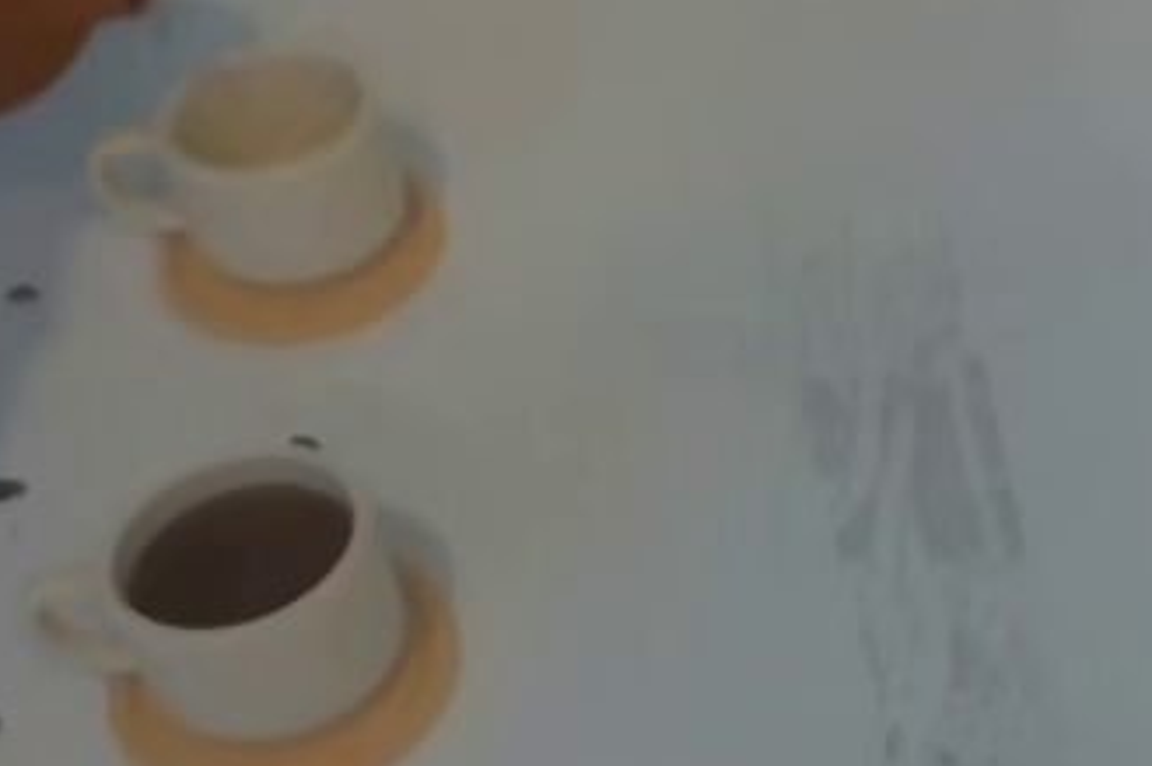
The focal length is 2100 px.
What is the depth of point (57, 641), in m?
0.43
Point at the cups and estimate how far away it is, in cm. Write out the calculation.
Location: (243, 585)
Edge pixels: (153, 496), (319, 722)
Apparent span = sqrt((319 - 153)^2 + (722 - 496)^2) = 280 px
Real span ≈ 5.7 cm
Distance = focal length * real span / apparent span = 2100 * 5.7 / 280 = 42.8 cm
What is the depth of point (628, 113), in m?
0.57
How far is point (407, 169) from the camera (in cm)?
55.5
